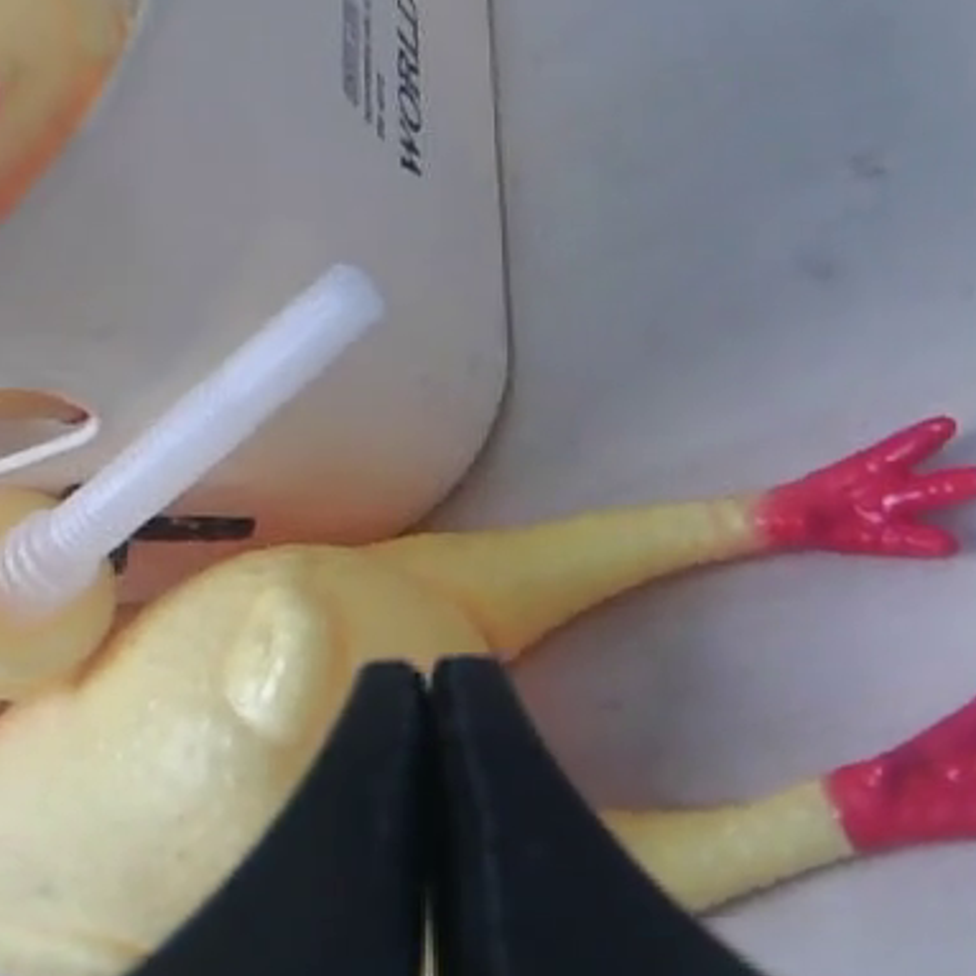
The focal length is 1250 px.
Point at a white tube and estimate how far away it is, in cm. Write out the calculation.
Location: (52, 556)
Edge pixels: (163, 416), (208, 471)
Apparent size = sqrt((208 - 163)^2 + (471 - 416)^2) = 71 px
Physical size: about 1.2 cm
Distance from the camera = focal length * physical size / apparent size = 1250 * 1.2 / 71 = 21.1 cm
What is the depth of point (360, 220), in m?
0.24
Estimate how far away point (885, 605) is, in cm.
24.0
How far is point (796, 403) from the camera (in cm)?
26.6
